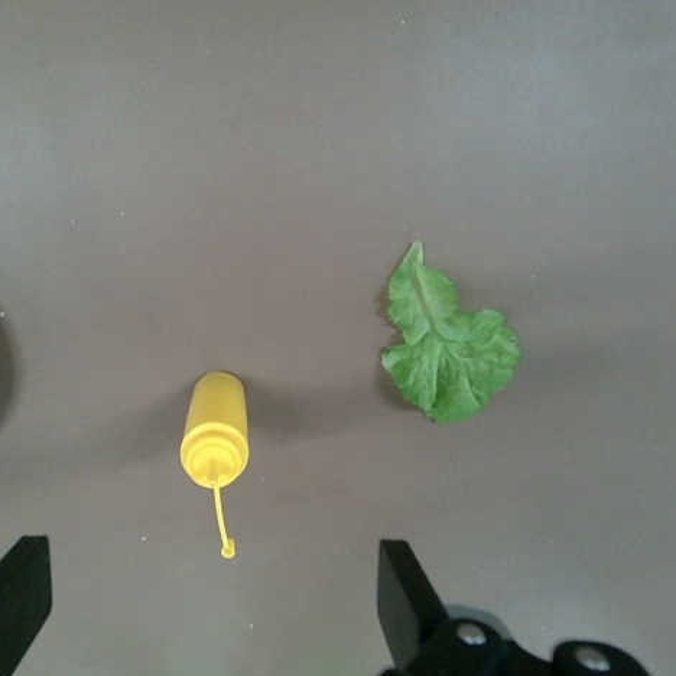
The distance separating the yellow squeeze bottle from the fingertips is 214 mm.
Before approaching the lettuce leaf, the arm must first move 199 mm right and 11 mm up.
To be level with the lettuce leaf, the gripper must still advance 351 mm.
